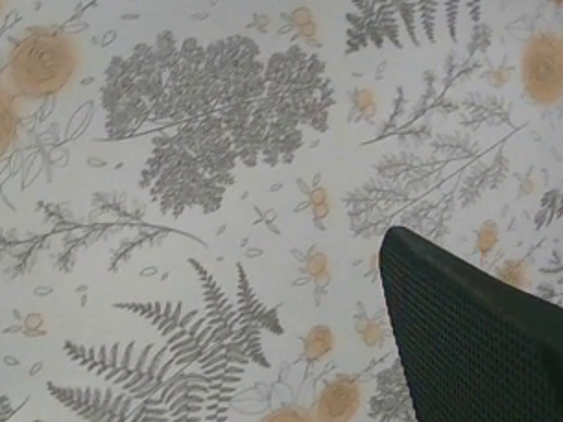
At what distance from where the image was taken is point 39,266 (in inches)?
12.36

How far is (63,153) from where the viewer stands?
0.313 metres

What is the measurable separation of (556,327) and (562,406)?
17mm

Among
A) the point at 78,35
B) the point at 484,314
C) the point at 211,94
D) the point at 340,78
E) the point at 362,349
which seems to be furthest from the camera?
the point at 362,349

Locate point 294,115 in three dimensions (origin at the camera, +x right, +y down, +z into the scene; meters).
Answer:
(0.006, -0.051, 0.382)

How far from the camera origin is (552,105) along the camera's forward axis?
0.499 meters

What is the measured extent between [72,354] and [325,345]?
0.146 metres

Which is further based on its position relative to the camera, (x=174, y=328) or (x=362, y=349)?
(x=362, y=349)

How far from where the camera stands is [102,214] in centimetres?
32.8

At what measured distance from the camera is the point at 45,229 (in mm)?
313

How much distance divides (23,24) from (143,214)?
0.103 meters

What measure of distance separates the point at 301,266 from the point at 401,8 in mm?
157

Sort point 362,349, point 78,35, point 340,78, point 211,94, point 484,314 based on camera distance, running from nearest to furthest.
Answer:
point 484,314 → point 78,35 → point 211,94 → point 340,78 → point 362,349

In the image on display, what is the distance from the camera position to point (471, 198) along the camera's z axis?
1.525 ft

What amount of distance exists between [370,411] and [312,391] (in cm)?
4.6

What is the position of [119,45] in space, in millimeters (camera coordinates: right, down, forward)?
(-74, -76, 322)

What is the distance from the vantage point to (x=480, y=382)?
0.104m

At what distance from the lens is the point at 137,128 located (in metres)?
0.332

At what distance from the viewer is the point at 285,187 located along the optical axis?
384 mm

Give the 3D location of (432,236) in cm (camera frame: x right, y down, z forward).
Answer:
(8.9, 1.5, 45.0)

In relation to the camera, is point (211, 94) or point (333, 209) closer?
point (211, 94)

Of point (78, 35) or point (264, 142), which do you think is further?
point (264, 142)

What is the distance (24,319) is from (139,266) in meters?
0.058
